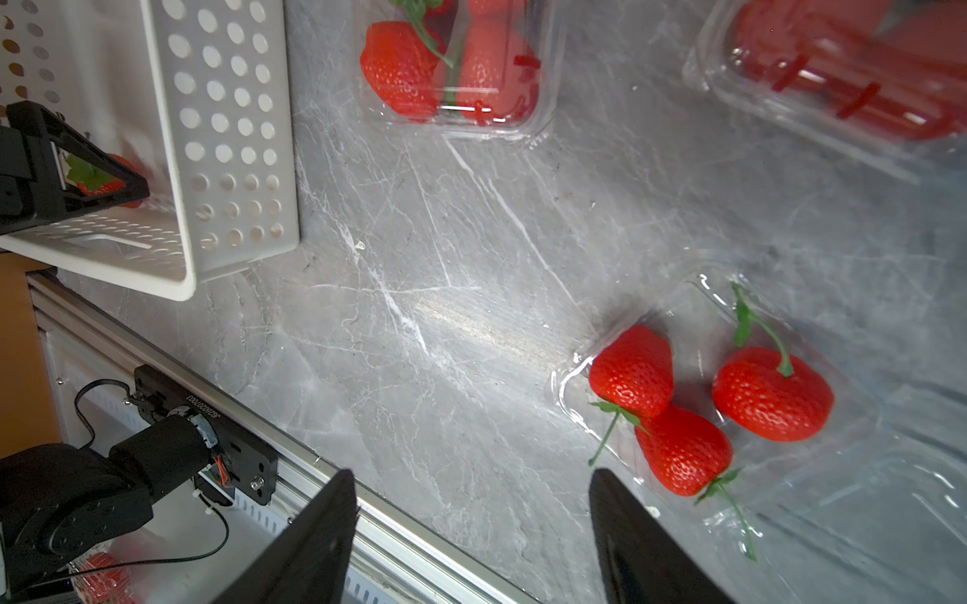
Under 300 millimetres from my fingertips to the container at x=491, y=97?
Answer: yes
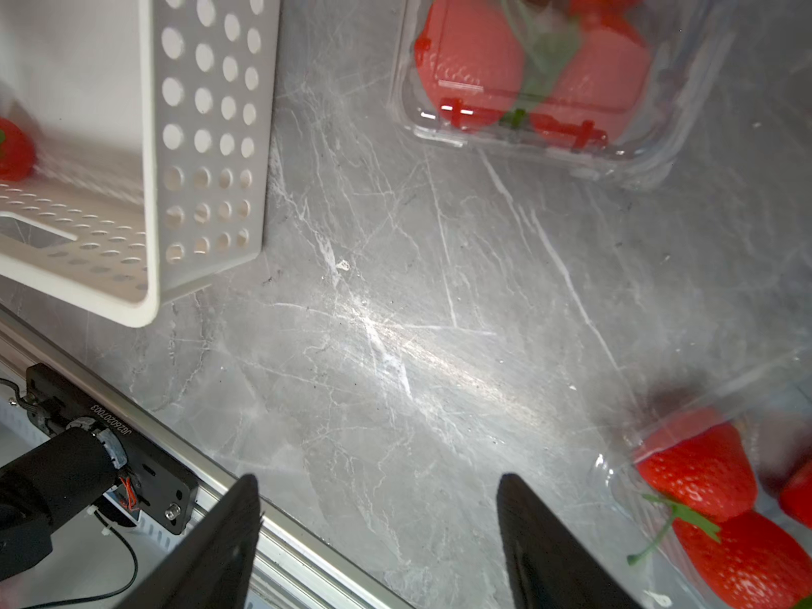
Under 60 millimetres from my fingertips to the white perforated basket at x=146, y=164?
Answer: no
